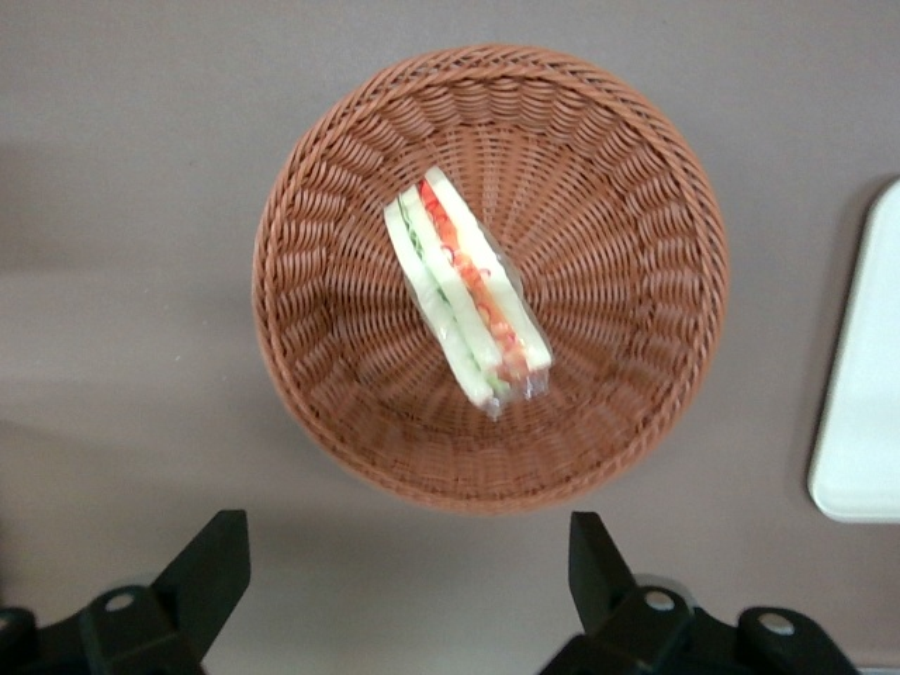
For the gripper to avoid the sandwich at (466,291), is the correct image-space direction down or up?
Down
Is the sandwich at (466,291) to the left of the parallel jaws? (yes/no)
No
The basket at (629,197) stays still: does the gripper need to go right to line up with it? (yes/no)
Yes
